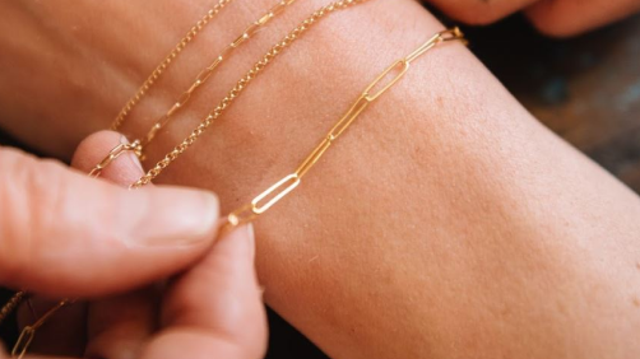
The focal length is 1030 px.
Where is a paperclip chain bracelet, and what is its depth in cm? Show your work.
Position in the image: (302, 169)
Opposite edges: (15, 357), (463, 36)
Size in pixels = √((463 - 15)² + (357 - 36)²) = 551 px
True size ≈ 8.2 cm
Distance from the camera = focal length · true size / size in pixels = 1030 · 8.2 / 551 = 15.3 cm
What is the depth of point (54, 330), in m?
0.157
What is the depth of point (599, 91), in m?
0.190
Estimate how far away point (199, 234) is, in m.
0.135
